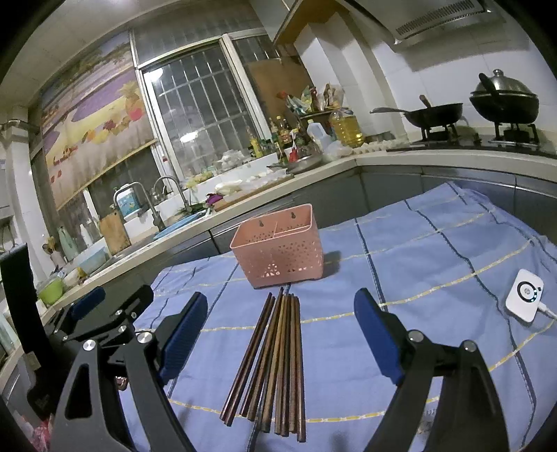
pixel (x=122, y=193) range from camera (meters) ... 1.112
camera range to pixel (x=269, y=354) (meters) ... 0.274
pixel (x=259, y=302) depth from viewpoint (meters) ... 0.395
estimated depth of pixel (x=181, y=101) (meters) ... 1.280
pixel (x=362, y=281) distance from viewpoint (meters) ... 0.339
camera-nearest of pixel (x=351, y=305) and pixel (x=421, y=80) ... pixel (x=351, y=305)
